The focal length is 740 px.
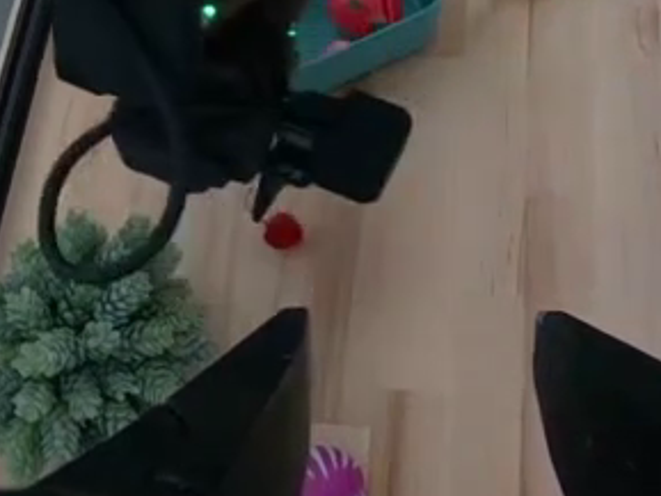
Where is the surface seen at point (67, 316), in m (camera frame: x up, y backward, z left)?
(-0.035, -0.384, 0.134)

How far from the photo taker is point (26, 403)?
14.68 inches

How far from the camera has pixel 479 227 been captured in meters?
0.493

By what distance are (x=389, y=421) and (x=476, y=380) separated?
60 mm

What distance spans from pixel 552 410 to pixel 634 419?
23mm

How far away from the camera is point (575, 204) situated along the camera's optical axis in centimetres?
48.7

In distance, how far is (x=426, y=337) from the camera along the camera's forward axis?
477 millimetres

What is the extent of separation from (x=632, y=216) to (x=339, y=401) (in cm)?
22.6

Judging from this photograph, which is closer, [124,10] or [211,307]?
[124,10]

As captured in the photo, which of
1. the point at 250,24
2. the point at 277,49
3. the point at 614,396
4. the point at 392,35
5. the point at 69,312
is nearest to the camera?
the point at 614,396

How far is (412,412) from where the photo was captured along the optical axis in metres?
0.465

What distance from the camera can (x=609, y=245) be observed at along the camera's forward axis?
475mm

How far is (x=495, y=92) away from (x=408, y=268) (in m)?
0.144

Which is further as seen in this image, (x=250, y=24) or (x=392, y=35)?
(x=392, y=35)

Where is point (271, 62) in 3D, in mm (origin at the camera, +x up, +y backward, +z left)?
(81, -321, 26)

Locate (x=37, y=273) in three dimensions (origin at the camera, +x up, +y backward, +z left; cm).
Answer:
(-1.3, -39.5, 15.4)

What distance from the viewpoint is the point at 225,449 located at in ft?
0.221

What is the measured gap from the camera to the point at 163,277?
408 millimetres

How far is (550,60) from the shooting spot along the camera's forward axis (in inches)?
20.55

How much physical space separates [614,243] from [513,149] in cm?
9.3

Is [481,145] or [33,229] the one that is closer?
[481,145]

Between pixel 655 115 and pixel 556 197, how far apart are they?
9.1cm

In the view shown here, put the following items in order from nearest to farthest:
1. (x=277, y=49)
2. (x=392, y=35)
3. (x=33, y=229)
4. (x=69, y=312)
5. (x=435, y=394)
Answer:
1. (x=277, y=49)
2. (x=69, y=312)
3. (x=435, y=394)
4. (x=392, y=35)
5. (x=33, y=229)
